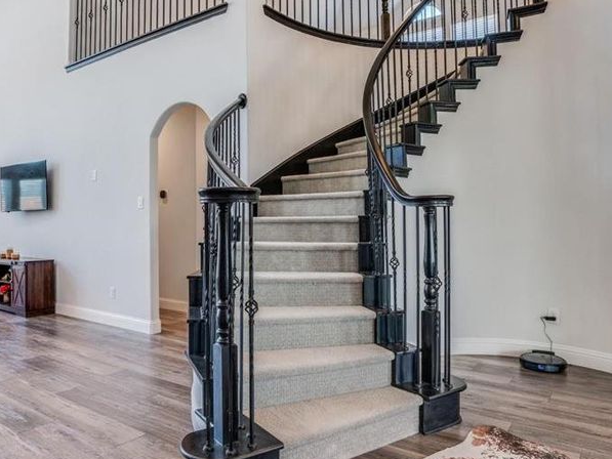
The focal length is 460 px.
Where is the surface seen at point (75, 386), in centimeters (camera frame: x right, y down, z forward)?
(-152, 104, 287)

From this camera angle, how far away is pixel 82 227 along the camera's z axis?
507cm

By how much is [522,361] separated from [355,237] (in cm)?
158

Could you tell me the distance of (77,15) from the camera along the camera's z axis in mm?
5386

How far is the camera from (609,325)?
141 inches

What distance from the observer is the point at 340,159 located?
4107mm

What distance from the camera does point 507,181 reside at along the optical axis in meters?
3.92

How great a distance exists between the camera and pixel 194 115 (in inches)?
226

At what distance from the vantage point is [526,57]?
3.91 meters

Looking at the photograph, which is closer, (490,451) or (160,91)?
(490,451)

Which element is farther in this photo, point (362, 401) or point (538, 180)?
point (538, 180)

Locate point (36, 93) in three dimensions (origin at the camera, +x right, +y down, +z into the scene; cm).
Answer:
(-361, -182, 570)

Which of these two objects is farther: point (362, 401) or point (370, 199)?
point (370, 199)

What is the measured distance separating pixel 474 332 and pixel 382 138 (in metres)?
1.74

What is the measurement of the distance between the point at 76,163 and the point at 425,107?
3.91 m

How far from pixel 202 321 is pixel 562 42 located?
11.3ft

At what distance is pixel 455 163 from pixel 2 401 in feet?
12.1

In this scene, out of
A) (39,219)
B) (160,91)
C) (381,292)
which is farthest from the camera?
(39,219)

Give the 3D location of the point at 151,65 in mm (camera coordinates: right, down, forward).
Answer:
(-1591, -1692, 4519)

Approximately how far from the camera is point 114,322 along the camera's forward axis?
4.72 m

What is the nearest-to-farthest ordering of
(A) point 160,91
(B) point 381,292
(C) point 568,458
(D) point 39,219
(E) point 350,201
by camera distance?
(C) point 568,458, (B) point 381,292, (E) point 350,201, (A) point 160,91, (D) point 39,219

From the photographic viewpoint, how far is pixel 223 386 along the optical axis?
1.80 m

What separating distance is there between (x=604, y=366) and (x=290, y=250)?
7.90 feet
